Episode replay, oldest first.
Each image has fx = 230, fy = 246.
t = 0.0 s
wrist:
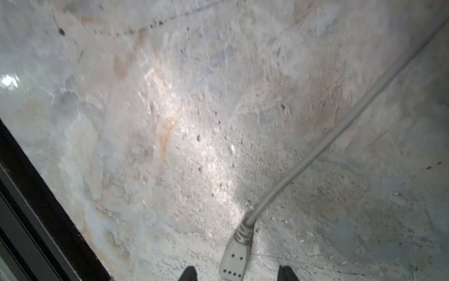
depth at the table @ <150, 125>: 13.4 cm
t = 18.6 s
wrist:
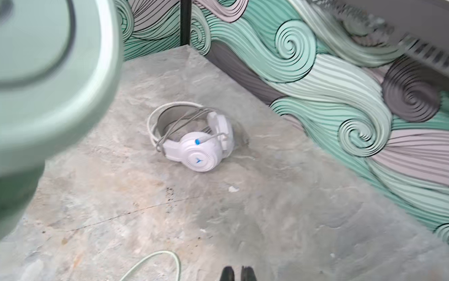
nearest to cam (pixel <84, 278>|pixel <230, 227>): pixel <84, 278>
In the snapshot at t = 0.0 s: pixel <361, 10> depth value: 9.7 cm
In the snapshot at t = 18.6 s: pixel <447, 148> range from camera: 46.9 cm
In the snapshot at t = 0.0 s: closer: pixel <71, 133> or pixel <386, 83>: pixel <386, 83>
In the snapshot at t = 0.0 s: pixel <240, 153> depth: 12.3 cm
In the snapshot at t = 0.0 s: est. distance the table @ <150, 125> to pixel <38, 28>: 8.5 cm
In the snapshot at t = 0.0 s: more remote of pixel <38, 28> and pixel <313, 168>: pixel <38, 28>
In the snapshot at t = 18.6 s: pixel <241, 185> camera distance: 53.6 cm
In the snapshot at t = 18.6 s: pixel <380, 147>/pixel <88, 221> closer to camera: pixel <88, 221>
